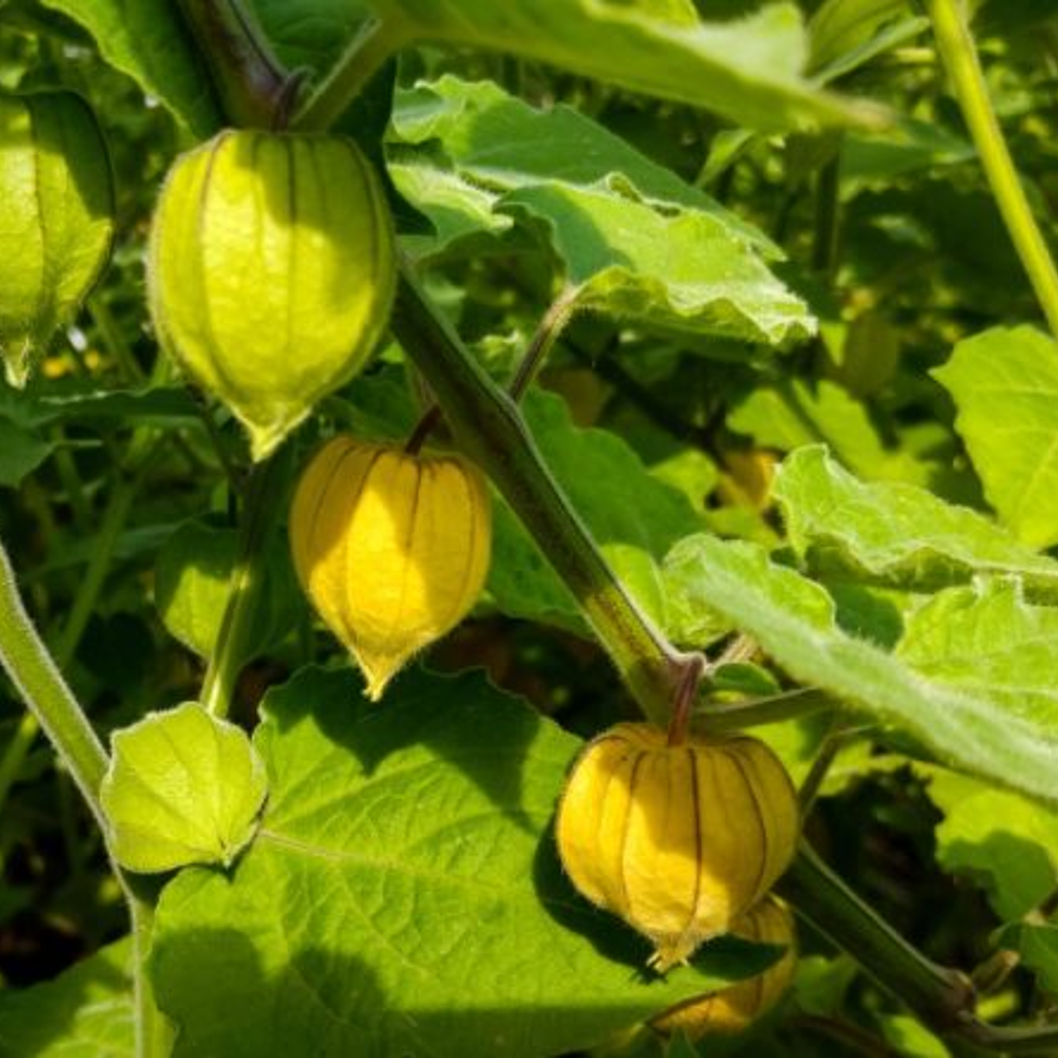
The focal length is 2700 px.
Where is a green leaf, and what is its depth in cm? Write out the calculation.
Location: (590, 212)
Endpoints: (395, 112), (814, 326)
Size in the image = sqrt((814 - 395)^2 + (326 - 112)^2) = 470 px
Actual size: about 7.9 cm
Depth = focal length * actual size / size in the image = 2700 * 7.9 / 470 = 45.4 cm
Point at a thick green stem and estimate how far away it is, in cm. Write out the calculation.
Location: (536, 500)
Endpoints: (402, 272), (669, 719)
Size in the image = sqrt((669 - 402)^2 + (719 - 272)^2) = 521 px
Actual size: about 7.7 cm
Depth = focal length * actual size / size in the image = 2700 * 7.7 / 521 = 39.9 cm
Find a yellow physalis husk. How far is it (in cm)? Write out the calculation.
Location: (388, 548)
Endpoints: (379, 697), (383, 443)
Size in the image = sqrt((383 - 379)^2 + (697 - 443)^2) = 254 px
Actual size: about 3.8 cm
Depth = focal length * actual size / size in the image = 2700 * 3.8 / 254 = 40.4 cm
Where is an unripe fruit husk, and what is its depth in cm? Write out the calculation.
Location: (272, 272)
Endpoints: (265, 455), (276, 134)
Size in the image = sqrt((276 - 265)^2 + (455 - 134)^2) = 321 px
Actual size: about 4.1 cm
Depth = focal length * actual size / size in the image = 2700 * 4.1 / 321 = 34.5 cm
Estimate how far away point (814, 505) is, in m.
0.423
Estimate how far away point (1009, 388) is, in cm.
54.0
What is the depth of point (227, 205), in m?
0.342
